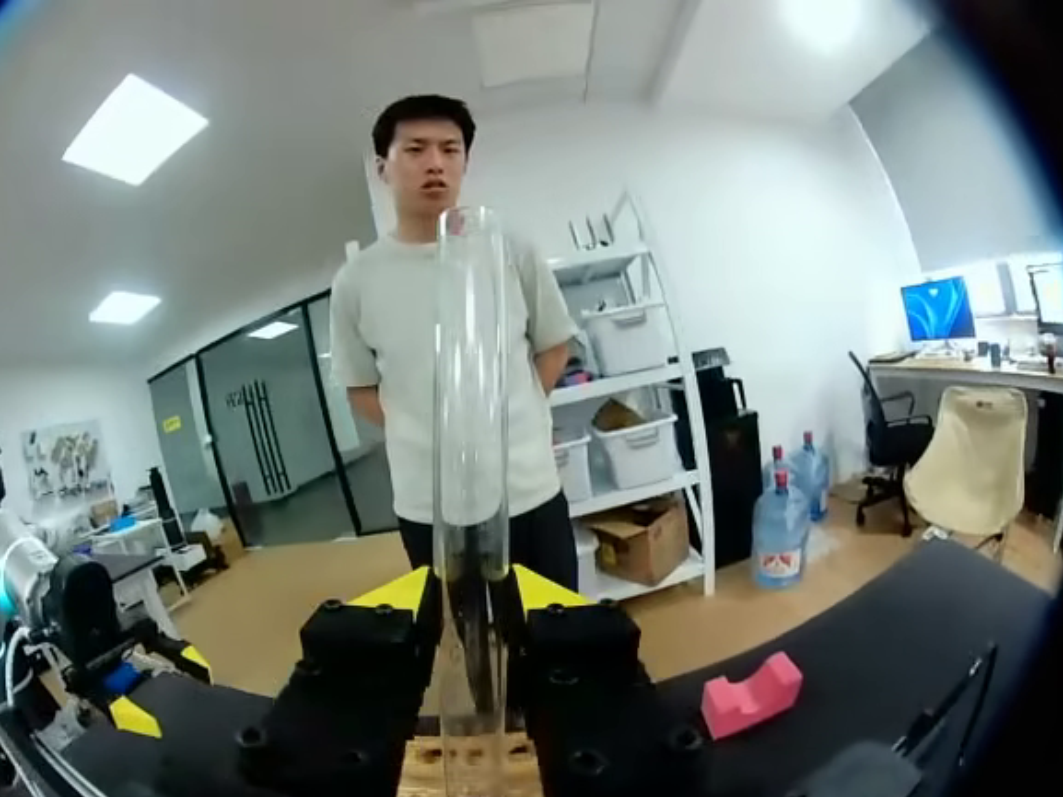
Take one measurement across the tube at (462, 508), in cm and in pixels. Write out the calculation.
Real size ≈ 2.0 cm
Edges: (435, 508), (507, 508)
Size in the image = 507 - 435 = 72 px
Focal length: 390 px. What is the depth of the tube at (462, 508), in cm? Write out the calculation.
Depth = focal length * real size / size in the image = 390 * 2.0 / 72 = 10.8 cm
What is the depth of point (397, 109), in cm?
53.2
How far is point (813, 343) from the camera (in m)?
1.587
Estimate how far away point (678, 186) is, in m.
1.596
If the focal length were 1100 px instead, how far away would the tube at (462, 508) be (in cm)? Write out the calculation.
Depth = focal length * real size / size in the image = 1100 * 2.0 / 72 = 30.6 cm
